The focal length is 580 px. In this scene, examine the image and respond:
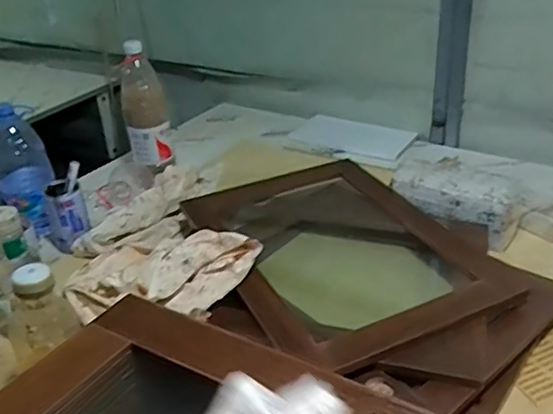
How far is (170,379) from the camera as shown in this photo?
457mm

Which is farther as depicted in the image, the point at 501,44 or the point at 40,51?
the point at 40,51

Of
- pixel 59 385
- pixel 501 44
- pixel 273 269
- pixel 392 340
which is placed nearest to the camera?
pixel 59 385

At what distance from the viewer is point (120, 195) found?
1231 millimetres

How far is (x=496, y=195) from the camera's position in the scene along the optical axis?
0.94 meters

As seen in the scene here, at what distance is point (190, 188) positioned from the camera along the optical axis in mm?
1149

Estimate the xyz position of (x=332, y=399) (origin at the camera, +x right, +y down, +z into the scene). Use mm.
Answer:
(37, 126, 376)

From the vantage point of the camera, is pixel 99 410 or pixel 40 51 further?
pixel 40 51

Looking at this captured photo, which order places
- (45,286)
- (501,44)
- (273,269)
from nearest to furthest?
1. (45,286)
2. (273,269)
3. (501,44)

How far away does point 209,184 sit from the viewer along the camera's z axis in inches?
47.33

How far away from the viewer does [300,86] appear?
1620 mm

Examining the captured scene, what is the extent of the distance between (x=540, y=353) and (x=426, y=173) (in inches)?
14.10

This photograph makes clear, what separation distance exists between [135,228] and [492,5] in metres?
0.85

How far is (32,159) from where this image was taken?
3.581ft

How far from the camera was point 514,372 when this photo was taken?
0.72 metres

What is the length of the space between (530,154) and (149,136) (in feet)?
2.78

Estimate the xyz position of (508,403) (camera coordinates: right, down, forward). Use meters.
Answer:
(0.286, 0.242, 0.697)

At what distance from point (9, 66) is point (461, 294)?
1.51m

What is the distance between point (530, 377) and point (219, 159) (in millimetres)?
802

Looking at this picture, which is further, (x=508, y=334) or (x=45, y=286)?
(x=508, y=334)

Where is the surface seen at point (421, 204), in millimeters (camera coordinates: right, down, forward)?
(254, -4, 998)

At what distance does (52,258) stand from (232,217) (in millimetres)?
347

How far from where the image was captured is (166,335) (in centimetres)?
45.7
